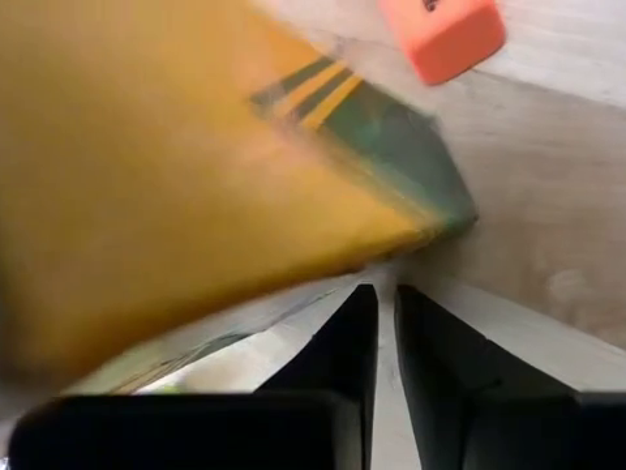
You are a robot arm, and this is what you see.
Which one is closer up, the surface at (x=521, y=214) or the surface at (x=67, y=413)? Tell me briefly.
The surface at (x=67, y=413) sits closer.
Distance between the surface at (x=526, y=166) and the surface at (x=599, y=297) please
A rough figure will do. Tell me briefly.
That's roughly 0.03 m.
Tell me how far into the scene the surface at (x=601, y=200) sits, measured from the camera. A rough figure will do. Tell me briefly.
Its depth is about 0.08 m.
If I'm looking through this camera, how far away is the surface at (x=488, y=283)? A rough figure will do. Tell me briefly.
Its depth is about 0.10 m.
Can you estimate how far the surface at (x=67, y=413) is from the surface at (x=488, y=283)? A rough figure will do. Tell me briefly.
About 0.09 m.
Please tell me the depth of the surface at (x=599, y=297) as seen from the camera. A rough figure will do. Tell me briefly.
I'd estimate 0.09 m.
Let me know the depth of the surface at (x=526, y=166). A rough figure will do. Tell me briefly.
0.09 m.
